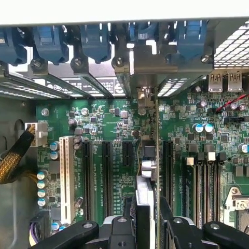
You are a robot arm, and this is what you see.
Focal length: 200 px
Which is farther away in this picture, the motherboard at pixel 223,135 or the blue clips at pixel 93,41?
The motherboard
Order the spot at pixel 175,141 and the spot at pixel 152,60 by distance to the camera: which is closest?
The spot at pixel 152,60
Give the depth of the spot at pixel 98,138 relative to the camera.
0.212 meters
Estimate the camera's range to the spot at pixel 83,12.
0.057 meters
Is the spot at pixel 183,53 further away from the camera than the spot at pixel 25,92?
No
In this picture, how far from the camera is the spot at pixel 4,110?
0.177 meters
